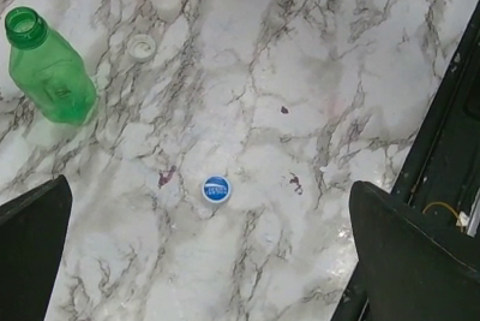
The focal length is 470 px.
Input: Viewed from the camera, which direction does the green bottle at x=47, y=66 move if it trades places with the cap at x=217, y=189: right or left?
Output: right
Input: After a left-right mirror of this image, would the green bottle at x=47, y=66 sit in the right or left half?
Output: right
